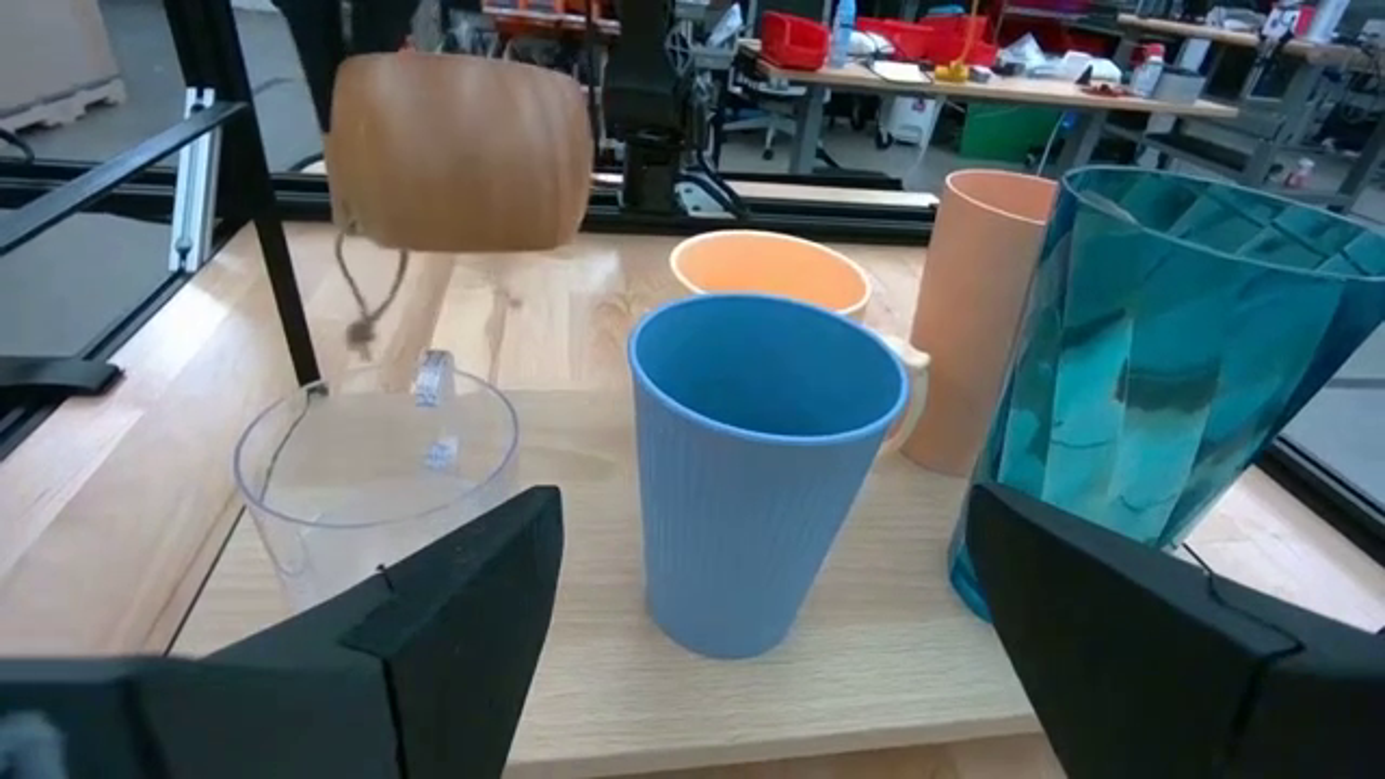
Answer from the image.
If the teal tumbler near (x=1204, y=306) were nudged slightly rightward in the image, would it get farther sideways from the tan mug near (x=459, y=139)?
yes
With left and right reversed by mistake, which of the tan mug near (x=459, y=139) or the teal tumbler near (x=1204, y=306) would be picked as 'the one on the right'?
the tan mug
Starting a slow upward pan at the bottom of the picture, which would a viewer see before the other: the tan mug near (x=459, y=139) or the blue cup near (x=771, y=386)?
the blue cup
